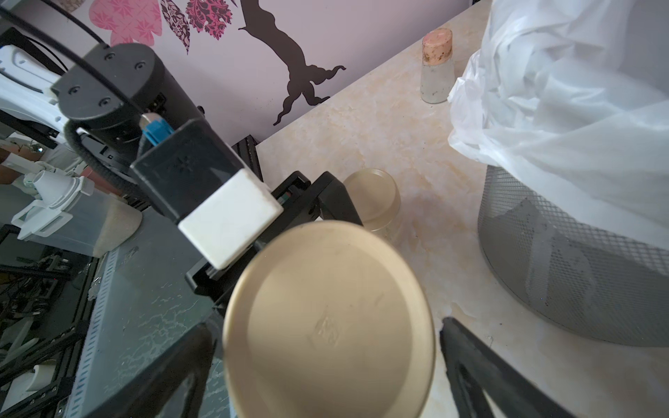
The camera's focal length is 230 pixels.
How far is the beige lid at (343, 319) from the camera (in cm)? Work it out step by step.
Physical size ≈ 7.7 cm
Opposite edges: (225, 319), (431, 319)
Size in the image = 431 − 225 = 206 px
Distance from the camera = focal length × physical size ÷ size in the image = 230 × 7.7 ÷ 206 = 8.6 cm
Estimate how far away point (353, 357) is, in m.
0.087
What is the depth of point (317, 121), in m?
0.616
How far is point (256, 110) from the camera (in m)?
0.665
